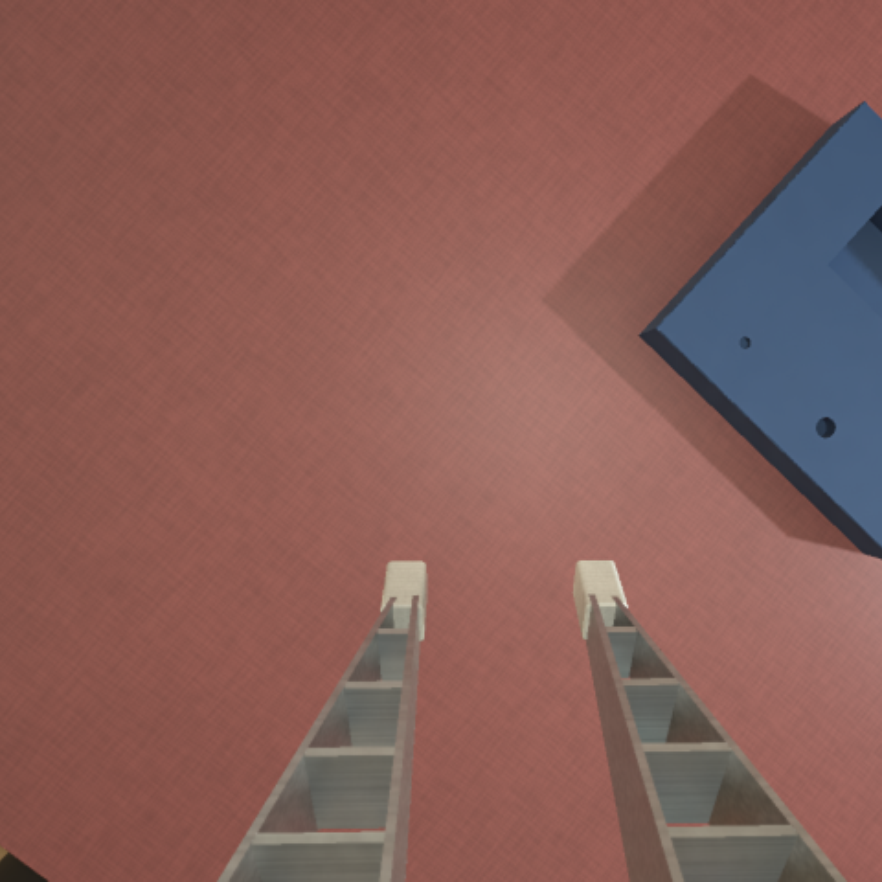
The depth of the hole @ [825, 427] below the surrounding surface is 7mm.
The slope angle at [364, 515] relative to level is 0 deg.
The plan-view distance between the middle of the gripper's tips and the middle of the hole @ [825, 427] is 155mm.
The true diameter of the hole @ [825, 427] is 9mm.
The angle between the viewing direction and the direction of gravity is 2 deg.
